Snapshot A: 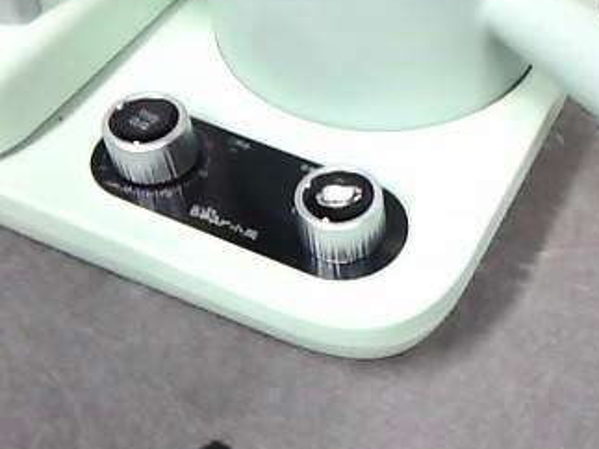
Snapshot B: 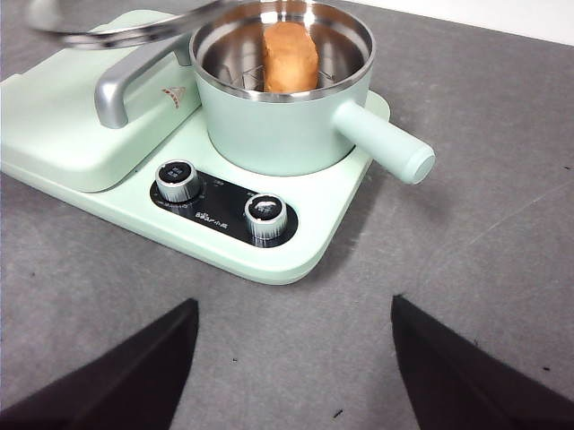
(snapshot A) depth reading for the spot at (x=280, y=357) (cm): 35.4
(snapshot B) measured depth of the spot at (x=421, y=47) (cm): 60.6
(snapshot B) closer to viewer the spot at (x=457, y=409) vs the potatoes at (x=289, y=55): spot at (x=457, y=409)
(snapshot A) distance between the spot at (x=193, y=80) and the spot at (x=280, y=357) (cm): 12.8
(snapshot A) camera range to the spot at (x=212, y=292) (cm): 32.1
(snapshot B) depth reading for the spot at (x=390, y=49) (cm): 60.5
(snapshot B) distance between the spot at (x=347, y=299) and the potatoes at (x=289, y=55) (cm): 21.4
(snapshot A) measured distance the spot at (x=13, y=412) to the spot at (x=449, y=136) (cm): 20.8
